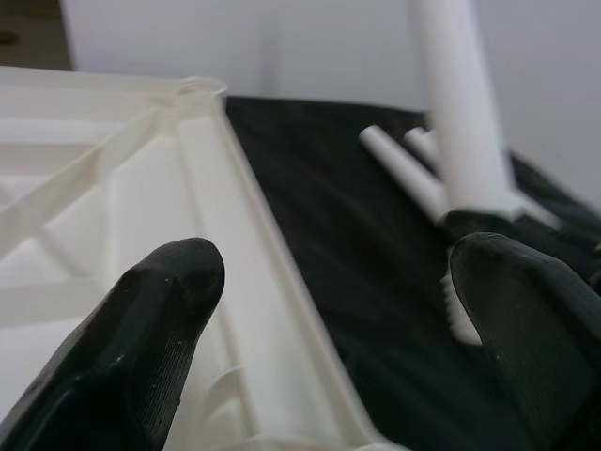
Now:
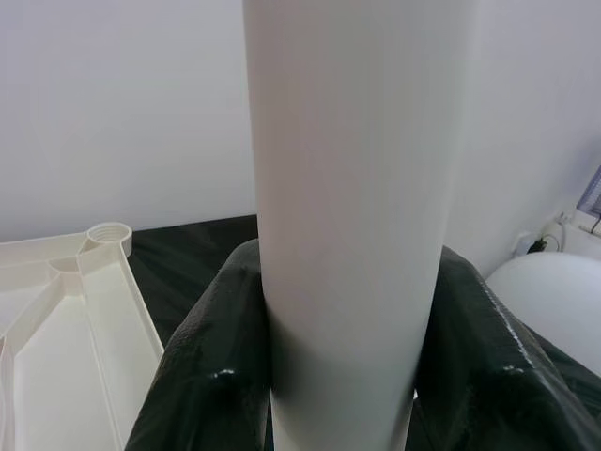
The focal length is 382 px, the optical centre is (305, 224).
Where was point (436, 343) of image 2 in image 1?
on the gripper
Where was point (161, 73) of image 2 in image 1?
out of view
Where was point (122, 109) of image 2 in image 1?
out of view
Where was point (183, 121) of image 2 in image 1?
out of view
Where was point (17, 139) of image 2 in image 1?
out of view
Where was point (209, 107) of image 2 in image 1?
out of view
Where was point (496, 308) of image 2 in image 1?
on the gripper
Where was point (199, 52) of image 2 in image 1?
out of view
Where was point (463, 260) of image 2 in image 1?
on the gripper
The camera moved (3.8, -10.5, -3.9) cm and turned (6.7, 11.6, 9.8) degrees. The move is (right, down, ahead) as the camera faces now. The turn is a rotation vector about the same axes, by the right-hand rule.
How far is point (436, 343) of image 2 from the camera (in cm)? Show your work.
Match in image 1: it moves with the camera, so can't triangulate
Depth by eye ≈ 6.4 cm
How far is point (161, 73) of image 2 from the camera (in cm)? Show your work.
Match in image 1: out of view, so can't triangulate
Depth by eye ≈ 48.7 cm
